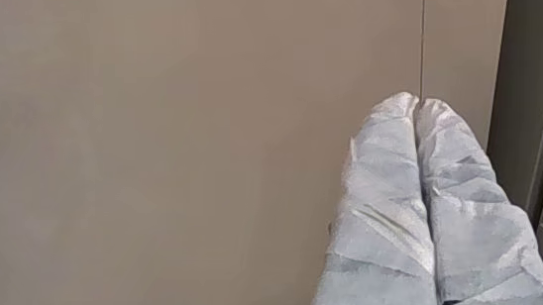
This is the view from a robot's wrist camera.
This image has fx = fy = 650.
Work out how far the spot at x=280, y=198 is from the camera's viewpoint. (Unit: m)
0.383 m
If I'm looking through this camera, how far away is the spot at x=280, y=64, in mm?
323 mm
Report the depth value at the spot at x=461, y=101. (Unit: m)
0.418 m
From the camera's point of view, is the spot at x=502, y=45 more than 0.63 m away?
No
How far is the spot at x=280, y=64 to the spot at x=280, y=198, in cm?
9.4 cm
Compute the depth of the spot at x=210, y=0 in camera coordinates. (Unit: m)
0.283 m
